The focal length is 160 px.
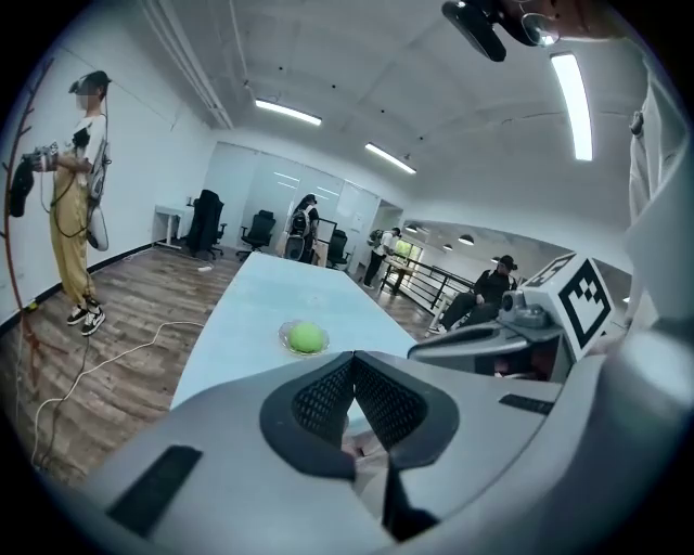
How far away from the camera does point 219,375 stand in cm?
26.6

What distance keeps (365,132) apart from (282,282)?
4.145m

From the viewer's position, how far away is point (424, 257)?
568.2 centimetres

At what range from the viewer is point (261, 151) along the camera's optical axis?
9.535 feet

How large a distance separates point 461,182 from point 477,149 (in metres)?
0.833

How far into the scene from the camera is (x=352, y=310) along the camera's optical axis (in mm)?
831

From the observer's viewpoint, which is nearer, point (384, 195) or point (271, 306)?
point (271, 306)

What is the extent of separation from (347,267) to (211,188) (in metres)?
3.883

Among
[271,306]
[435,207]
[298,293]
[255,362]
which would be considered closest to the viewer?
[255,362]

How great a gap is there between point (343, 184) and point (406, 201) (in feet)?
6.588

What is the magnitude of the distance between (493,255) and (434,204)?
2.140 metres

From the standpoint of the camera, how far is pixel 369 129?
2.992m

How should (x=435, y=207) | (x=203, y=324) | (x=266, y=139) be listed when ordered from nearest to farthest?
(x=203, y=324)
(x=266, y=139)
(x=435, y=207)

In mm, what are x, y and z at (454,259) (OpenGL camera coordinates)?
(3330, 510, -4637)

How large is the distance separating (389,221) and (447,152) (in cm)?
256.6

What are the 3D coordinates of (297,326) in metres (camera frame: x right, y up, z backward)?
(-0.147, -0.147, -0.449)

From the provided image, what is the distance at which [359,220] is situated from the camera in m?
4.289

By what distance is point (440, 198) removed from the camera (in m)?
3.551

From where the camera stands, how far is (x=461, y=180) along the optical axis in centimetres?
298.8

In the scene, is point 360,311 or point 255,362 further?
point 360,311

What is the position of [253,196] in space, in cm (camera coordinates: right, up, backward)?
(-214.9, 178.2, -318.2)

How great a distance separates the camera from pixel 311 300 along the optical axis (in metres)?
0.778

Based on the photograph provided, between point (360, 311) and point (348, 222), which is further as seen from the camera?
point (348, 222)
